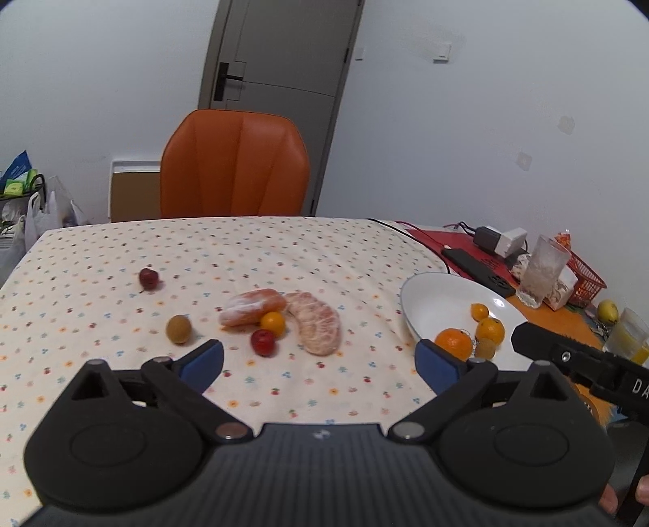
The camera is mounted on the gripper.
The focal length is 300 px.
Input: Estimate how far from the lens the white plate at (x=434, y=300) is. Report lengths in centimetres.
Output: Approximately 38.5 centimetres.
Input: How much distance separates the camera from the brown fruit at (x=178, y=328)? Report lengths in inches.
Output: Approximately 9.9 inches.
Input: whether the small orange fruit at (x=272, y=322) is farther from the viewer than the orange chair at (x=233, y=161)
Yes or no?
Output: No.
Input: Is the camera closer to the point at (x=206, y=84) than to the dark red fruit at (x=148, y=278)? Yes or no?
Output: No.
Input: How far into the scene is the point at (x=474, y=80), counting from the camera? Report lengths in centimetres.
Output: Approximately 87.2 centimetres.
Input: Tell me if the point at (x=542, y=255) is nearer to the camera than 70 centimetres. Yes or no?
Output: Yes.
